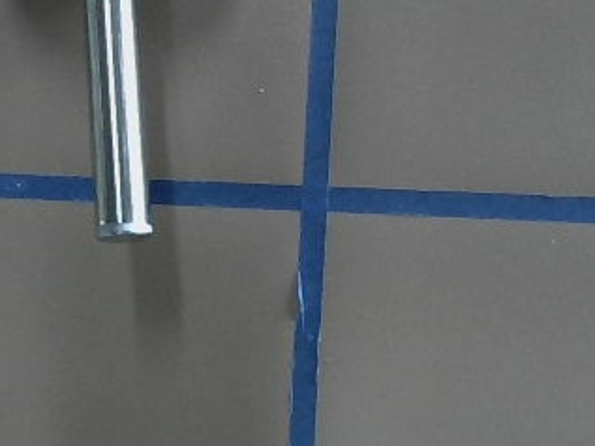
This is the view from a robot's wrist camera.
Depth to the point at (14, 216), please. 34.7 centimeters
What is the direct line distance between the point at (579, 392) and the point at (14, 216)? 22.9 centimeters
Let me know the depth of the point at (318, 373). 33.4 centimeters
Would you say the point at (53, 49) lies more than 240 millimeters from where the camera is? yes
